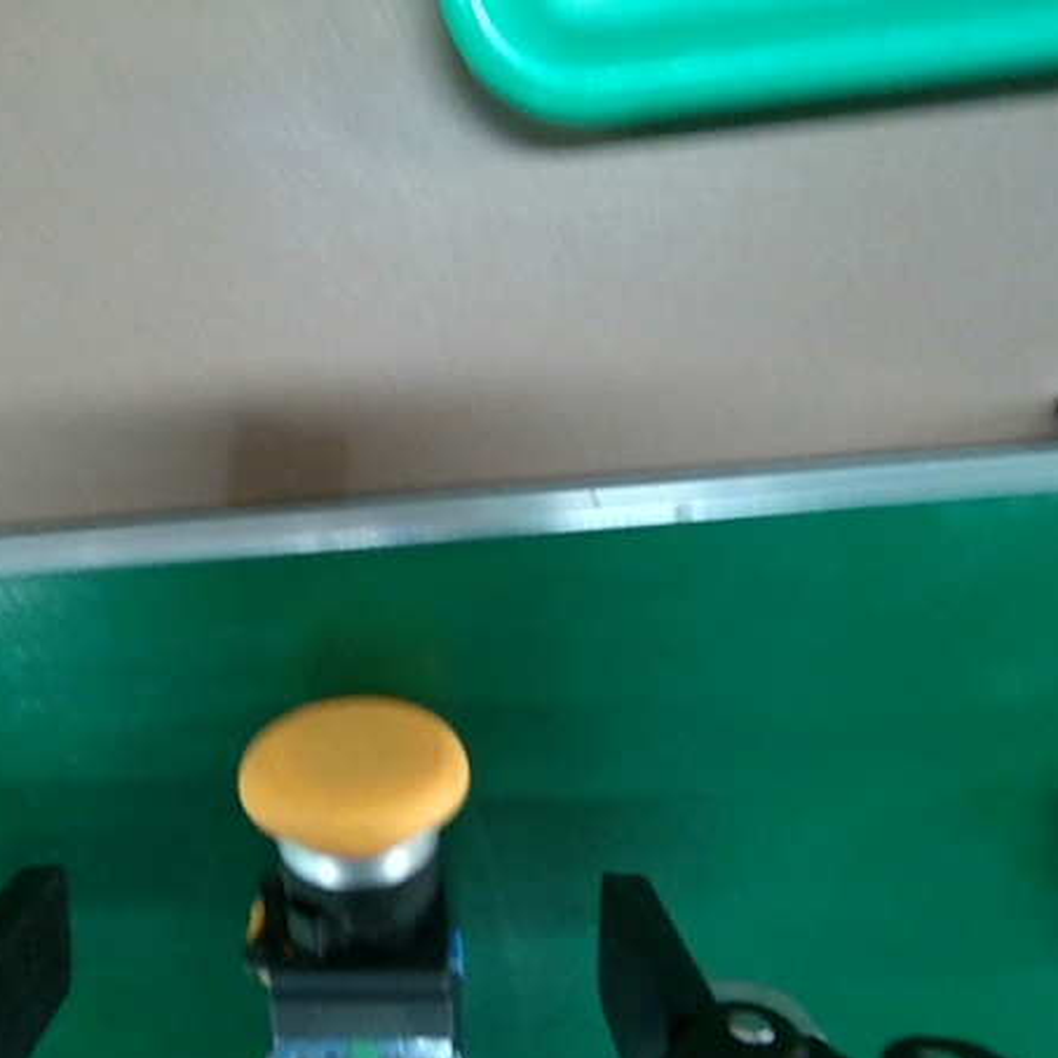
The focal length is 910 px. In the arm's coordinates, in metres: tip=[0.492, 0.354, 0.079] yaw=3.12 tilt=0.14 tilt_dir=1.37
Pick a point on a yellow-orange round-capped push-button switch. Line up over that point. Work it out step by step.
Yellow-orange round-capped push-button switch: pixel (350, 883)
Spot straight below the gripper: (346, 867)
Offset right in the image ≈ 0.001 m
Offset up in the image ≈ -0.004 m
Image right, in the arm's axes = (cos(yaw), sin(yaw)) = (cos(3.12), sin(3.12)) = (-1.000, 0.022)
Image up, in the arm's axes = (-sin(yaw), cos(yaw)) = (-0.022, -1.000)
Move = offset right * image right + offset up * image up = 0.001 * (-1.000, 0.022) + (-0.004) * (-0.022, -1.000) = (-0.001, 0.004) m
Goal = tip + move = (0.492, 0.354) + (-0.001, 0.004) = (0.491, 0.358) m
Length of the move = sqrt((-0.001)^2 + 0.004^2) = 0.004 m
Already lined up (within 0.02 m)? 0.004 < 0.02, so yes
